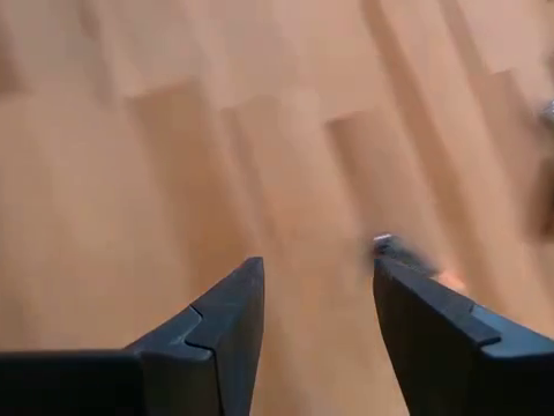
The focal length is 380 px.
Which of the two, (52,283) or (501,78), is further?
(501,78)

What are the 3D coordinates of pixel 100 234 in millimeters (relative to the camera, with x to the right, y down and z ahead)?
(-87, 13, 187)

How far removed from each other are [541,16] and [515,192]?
0.104m

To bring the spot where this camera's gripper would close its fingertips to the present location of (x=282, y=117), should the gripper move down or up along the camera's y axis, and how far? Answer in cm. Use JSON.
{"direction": "up", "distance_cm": 6.6}

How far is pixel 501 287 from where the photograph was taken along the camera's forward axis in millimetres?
200

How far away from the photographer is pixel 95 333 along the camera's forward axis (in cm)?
18.4

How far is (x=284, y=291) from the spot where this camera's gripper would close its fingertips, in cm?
8.7

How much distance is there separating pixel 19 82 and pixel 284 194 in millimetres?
143

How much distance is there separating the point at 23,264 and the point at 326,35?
19.2cm

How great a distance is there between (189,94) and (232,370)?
0.157 metres

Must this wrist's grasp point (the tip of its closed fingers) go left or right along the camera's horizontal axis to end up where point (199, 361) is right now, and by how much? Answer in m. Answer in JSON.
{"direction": "left", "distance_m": 0.025}

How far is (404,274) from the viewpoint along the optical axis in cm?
9.0

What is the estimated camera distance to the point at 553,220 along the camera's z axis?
201mm

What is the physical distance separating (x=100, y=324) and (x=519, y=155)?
23.9 cm

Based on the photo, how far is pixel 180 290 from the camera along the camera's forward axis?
18.8cm

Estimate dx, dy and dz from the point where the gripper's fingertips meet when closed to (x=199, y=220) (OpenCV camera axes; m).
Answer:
(-0.053, -0.012, 0.082)

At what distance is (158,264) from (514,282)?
7.48 inches

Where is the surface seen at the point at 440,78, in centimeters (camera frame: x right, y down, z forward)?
(9.0, -7.2, 20.3)

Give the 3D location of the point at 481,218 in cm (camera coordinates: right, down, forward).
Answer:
(11.2, 0.6, 20.1)

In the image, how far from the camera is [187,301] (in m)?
0.188

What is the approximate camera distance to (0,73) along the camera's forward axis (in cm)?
18.8

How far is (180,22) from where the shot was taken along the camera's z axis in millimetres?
195

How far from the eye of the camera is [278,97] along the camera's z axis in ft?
0.644
